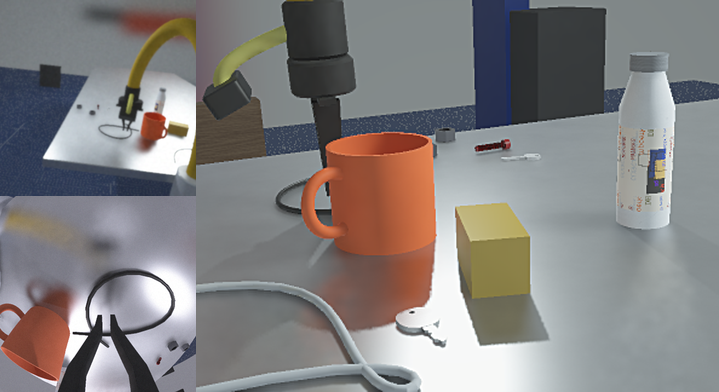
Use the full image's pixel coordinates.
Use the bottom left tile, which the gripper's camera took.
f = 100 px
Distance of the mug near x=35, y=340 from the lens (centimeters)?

8.1 centimeters

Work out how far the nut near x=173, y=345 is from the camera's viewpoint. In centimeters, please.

15.6 centimeters

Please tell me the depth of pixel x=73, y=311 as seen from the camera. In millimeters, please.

127 millimeters

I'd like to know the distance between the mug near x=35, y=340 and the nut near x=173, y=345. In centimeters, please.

26.4 centimeters

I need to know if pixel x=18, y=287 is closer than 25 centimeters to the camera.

Yes

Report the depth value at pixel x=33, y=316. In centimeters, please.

10.6 centimeters

